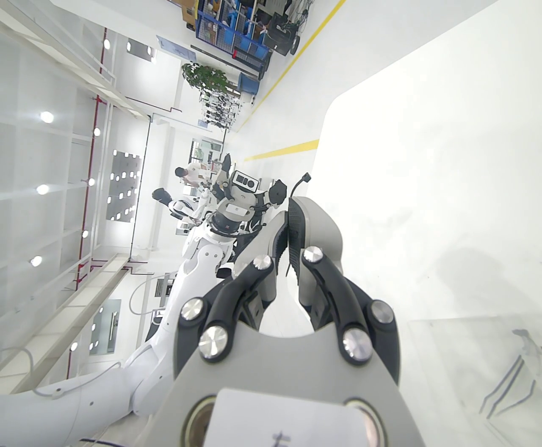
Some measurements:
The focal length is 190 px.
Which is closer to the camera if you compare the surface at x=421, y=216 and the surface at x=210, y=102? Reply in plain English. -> Weighing the surface at x=421, y=216 against the surface at x=210, y=102 for camera distance, the nearer is the surface at x=421, y=216.
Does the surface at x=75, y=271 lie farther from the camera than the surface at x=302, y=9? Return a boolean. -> true
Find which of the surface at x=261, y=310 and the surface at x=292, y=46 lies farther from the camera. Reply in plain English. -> As for the surface at x=261, y=310 and the surface at x=292, y=46, the farther away is the surface at x=292, y=46.
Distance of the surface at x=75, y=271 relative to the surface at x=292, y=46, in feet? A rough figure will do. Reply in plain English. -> As the crow flies, the surface at x=292, y=46 to the surface at x=75, y=271 is 26 ft.
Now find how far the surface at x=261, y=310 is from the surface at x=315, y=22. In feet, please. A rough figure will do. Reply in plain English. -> The Euclidean distance from the surface at x=315, y=22 to the surface at x=261, y=310 measures 11 ft.
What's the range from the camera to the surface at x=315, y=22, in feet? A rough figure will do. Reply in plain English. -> The surface at x=315, y=22 is at a depth of 8 ft.
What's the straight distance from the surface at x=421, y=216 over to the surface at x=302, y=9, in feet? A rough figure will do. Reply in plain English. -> distance from the surface at x=421, y=216 to the surface at x=302, y=9 is roughly 13 ft
